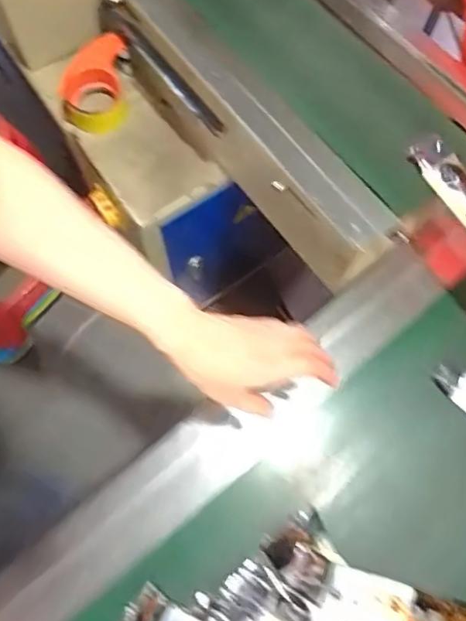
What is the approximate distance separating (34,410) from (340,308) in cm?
91.6

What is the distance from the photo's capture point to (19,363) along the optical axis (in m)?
1.347

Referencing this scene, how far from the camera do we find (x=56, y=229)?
39.9cm

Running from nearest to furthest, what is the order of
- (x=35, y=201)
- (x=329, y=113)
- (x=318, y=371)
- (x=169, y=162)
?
1. (x=35, y=201)
2. (x=318, y=371)
3. (x=329, y=113)
4. (x=169, y=162)

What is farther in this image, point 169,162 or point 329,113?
point 169,162

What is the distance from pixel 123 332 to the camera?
1.345 meters

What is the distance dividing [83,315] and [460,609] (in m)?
1.007

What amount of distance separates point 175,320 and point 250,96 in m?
0.328

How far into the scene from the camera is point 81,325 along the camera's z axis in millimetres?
1352

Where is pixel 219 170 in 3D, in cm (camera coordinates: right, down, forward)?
(-2.0, -20.8, 76.1)

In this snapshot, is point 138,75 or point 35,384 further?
point 35,384

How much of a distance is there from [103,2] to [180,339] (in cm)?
58.5

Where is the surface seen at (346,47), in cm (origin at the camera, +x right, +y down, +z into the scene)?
(15.5, -36.1, 67.0)

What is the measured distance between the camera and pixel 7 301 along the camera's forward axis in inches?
43.46

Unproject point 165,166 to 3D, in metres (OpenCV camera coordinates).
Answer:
(-0.100, -0.214, 0.764)

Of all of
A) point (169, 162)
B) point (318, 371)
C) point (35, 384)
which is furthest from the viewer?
point (35, 384)

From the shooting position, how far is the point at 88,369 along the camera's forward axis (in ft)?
4.435

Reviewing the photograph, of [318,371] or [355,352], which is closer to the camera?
[318,371]

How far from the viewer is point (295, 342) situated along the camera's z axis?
0.501 m

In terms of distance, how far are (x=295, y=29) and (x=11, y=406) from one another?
107.5 cm

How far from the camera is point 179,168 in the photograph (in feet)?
2.494

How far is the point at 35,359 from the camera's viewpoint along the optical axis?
1.354 meters

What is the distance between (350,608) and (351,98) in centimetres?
56.6
